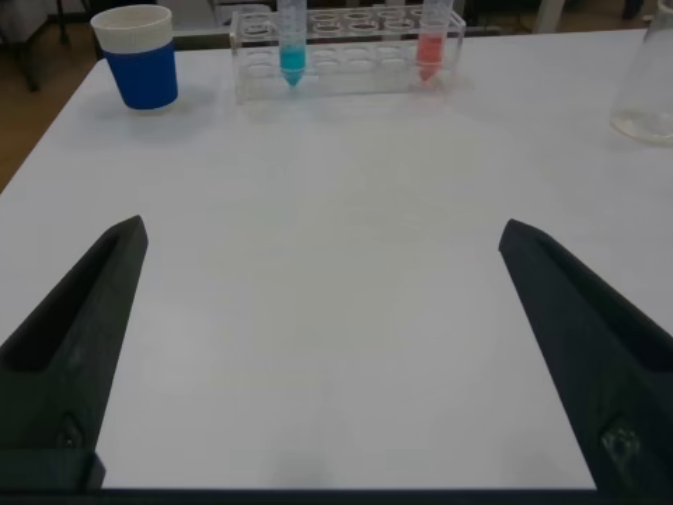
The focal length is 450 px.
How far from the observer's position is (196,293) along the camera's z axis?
293 millimetres

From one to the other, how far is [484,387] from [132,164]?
34.1cm

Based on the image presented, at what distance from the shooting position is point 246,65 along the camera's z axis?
49.0 centimetres

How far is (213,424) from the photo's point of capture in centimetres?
23.2

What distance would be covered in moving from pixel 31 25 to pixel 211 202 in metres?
3.250

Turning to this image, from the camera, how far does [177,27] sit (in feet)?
6.253

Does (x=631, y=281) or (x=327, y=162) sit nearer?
(x=631, y=281)

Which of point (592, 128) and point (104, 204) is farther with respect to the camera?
point (592, 128)

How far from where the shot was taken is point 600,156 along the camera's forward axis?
427mm

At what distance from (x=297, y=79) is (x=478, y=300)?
31.4 centimetres

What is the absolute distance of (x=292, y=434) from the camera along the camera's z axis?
23.1 cm

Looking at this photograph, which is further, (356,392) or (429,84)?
(429,84)

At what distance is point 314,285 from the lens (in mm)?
304

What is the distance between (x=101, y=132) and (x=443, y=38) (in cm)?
36.6

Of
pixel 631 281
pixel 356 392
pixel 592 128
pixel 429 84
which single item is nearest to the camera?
pixel 356 392

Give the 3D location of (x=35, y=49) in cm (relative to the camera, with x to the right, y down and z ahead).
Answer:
(-180.9, -122.3, 252.5)

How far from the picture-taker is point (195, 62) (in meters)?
0.567

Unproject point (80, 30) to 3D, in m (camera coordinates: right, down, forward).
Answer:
(-1.676, -1.461, 2.783)

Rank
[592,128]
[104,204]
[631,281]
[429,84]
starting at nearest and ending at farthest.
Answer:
[631,281], [104,204], [592,128], [429,84]

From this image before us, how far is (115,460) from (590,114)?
1.695 ft

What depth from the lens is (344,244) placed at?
33.3 centimetres

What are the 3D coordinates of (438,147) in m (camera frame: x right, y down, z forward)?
(0.093, -0.097, 0.432)

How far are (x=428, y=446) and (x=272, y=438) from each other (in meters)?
0.078
